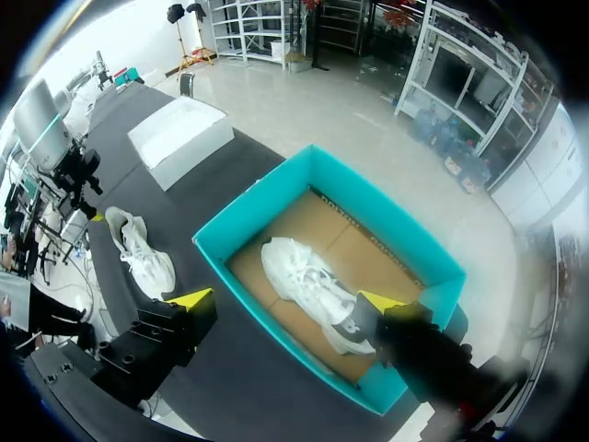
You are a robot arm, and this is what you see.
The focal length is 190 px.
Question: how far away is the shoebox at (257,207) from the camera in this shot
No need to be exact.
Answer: Approx. 37 centimeters

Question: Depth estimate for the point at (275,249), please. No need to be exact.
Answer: Approx. 36 centimeters

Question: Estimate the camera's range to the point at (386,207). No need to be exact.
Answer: Approx. 32 centimeters

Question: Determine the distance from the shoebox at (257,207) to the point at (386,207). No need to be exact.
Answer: Approx. 24 centimeters

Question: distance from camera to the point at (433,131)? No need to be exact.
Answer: Approx. 154 centimeters

